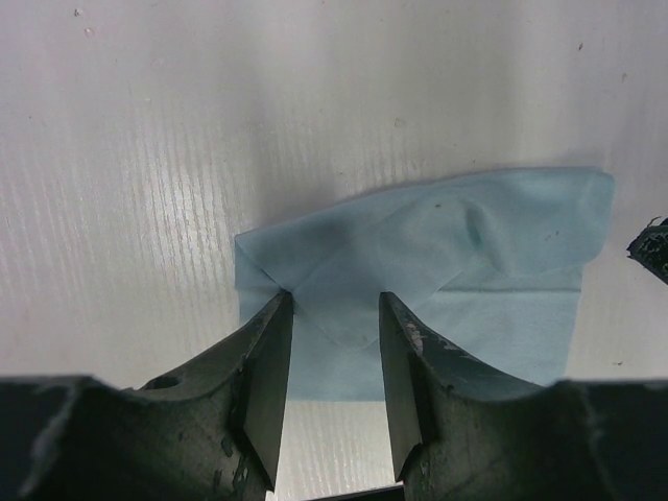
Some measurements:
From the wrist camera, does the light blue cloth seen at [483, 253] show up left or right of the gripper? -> right
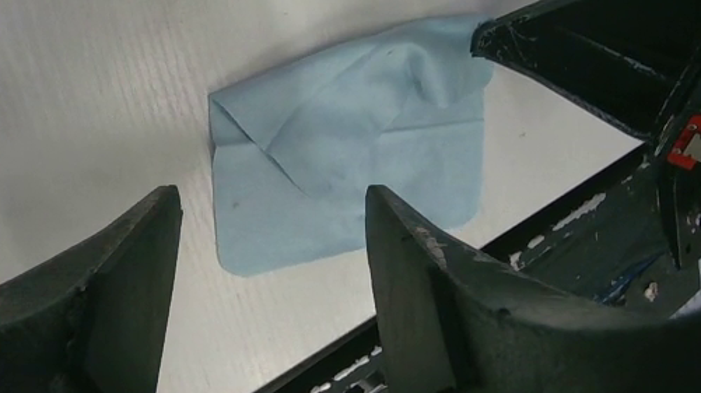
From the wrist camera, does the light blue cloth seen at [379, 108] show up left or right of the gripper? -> right
